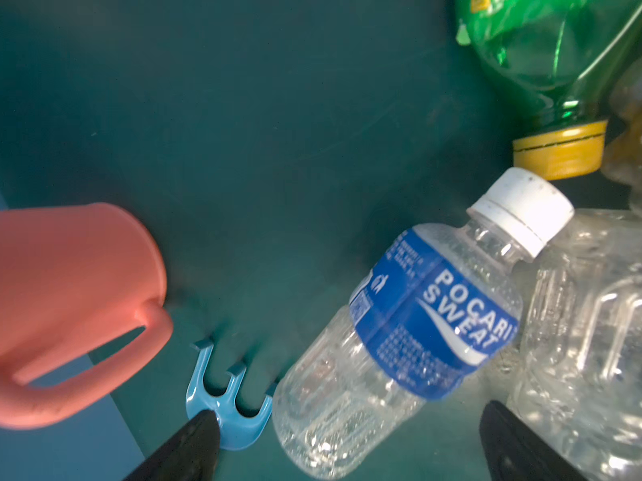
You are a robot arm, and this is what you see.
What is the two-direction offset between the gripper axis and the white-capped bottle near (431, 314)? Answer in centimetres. 3.3 cm to the right; 2.7 cm up
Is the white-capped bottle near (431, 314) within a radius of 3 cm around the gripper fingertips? no
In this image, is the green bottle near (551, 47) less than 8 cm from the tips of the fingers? no
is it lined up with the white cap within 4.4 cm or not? no
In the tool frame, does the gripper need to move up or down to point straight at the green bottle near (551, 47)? up
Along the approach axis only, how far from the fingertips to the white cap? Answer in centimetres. 3.8 cm
